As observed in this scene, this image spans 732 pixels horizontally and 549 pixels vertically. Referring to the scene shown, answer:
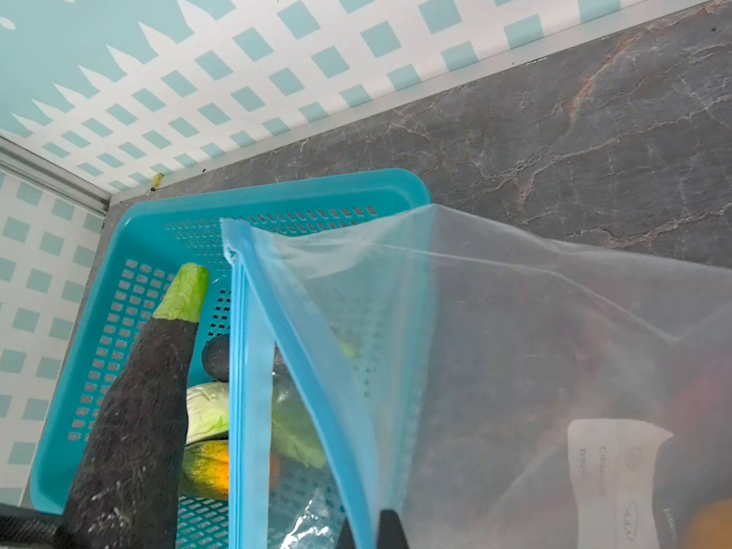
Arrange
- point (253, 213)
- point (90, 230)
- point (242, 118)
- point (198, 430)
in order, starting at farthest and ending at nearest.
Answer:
point (90, 230), point (242, 118), point (198, 430), point (253, 213)

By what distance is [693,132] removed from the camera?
0.283 m

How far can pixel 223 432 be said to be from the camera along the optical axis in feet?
1.242

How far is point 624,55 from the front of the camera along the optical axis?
1.068 feet

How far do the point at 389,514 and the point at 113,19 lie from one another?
0.521 m

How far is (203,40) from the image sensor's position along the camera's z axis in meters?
0.453

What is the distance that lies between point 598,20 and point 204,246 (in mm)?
395

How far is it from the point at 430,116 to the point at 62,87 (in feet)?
1.498

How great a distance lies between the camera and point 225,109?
0.539 metres

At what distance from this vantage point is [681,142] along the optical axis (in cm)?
28.5

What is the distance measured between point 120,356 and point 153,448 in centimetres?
33.3

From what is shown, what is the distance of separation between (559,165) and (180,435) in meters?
0.299

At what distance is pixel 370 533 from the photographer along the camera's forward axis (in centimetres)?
7.6

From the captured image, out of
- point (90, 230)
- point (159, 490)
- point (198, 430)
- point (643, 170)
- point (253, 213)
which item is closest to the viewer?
point (159, 490)

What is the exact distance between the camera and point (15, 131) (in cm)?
64.3

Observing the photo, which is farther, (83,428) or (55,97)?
(55,97)

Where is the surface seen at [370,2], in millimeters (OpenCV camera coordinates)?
(5, -222, 392)

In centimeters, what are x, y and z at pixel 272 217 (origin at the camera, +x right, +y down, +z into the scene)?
(-7.2, -4.1, 34.3)

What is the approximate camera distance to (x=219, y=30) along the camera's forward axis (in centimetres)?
44.0

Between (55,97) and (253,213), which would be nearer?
(253,213)

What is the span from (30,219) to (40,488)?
1.595ft

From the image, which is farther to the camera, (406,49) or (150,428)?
(406,49)

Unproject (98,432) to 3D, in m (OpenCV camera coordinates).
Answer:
(-0.091, 0.050, 0.148)
